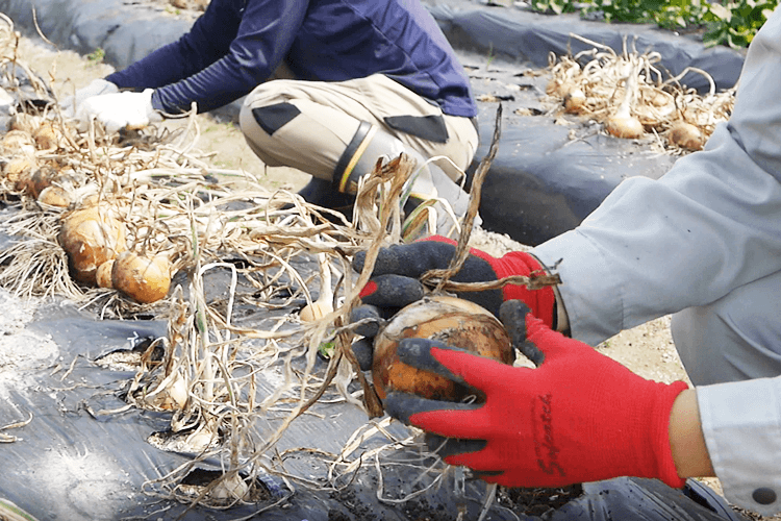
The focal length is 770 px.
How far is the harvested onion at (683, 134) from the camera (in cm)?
330.1
